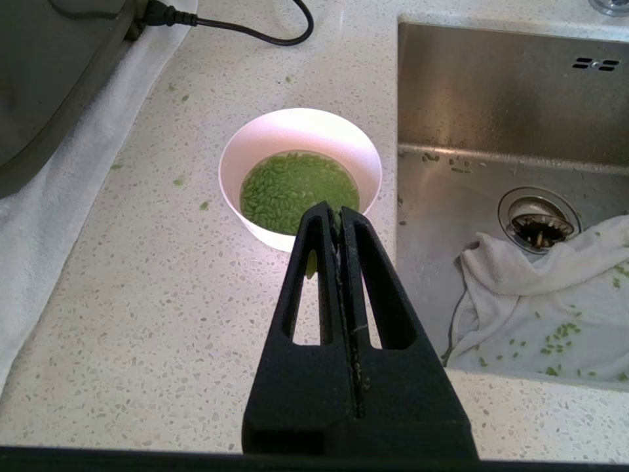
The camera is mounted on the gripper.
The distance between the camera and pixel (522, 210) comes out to 64.1 cm.
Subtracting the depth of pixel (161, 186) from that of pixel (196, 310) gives -6.0 cm.
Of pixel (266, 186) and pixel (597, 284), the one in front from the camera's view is pixel (266, 186).
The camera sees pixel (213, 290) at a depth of 32.5 cm.
